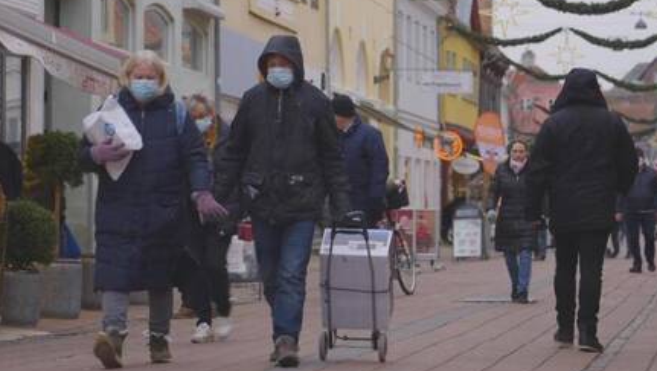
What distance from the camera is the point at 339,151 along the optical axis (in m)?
12.3

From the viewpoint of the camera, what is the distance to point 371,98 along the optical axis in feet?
170

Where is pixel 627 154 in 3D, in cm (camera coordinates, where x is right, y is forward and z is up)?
(197, 1362, 20)

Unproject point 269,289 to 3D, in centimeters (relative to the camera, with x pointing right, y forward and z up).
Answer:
(-35, 1226, -61)

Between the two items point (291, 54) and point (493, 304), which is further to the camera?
point (493, 304)

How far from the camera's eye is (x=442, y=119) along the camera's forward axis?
2711 inches

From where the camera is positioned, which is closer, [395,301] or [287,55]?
[287,55]

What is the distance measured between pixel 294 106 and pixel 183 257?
58.0 inches

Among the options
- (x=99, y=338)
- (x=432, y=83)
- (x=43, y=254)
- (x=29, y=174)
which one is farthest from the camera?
(x=432, y=83)

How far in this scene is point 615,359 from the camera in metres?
12.8

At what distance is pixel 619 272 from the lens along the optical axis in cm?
3051

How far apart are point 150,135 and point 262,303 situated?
28.6 ft

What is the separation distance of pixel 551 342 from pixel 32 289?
4.14m

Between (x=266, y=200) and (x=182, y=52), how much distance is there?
64.9 ft

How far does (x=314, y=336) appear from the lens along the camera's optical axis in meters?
15.1

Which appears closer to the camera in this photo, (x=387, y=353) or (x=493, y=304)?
(x=387, y=353)

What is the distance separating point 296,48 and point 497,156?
102 ft

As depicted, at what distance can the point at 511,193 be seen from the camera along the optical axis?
69.2 ft

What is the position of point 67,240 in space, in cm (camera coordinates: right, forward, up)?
(-253, 2018, -53)

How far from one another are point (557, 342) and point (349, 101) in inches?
182

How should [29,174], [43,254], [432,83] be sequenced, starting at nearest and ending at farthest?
[43,254] < [29,174] < [432,83]

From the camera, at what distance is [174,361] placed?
41.4 feet

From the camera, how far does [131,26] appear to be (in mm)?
28267
